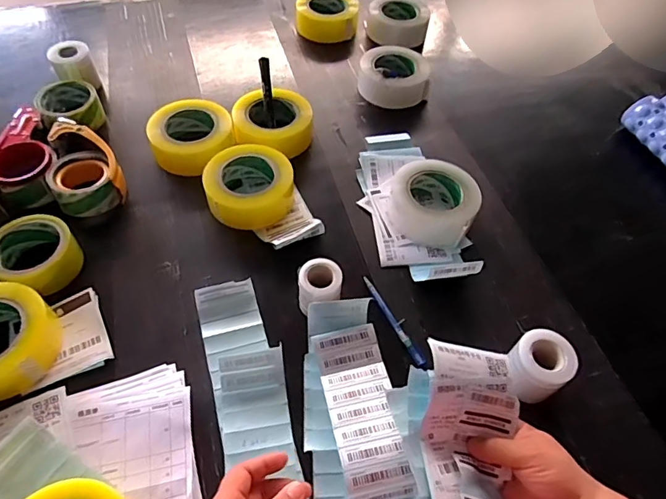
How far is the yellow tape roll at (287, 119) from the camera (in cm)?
76.3
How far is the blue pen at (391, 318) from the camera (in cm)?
59.0
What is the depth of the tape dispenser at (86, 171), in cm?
68.5
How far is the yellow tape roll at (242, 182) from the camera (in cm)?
68.4
